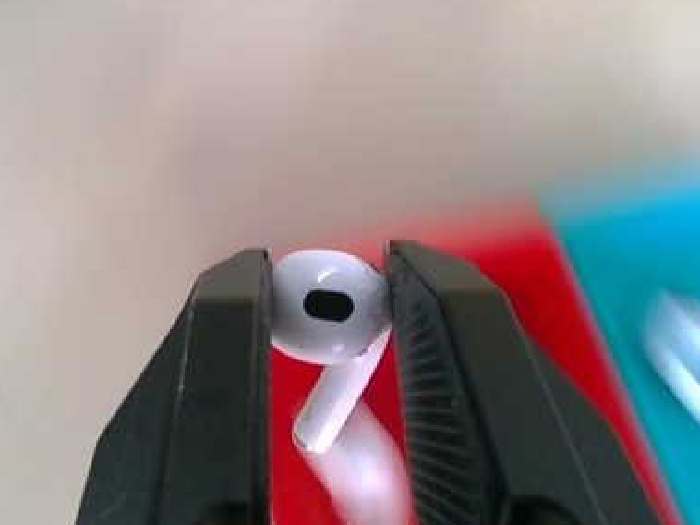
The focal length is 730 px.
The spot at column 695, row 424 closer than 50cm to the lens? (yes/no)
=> Yes.
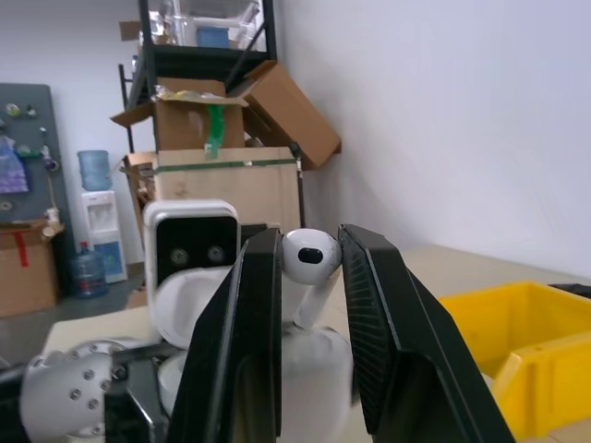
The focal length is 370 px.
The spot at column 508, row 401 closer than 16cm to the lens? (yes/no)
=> No.
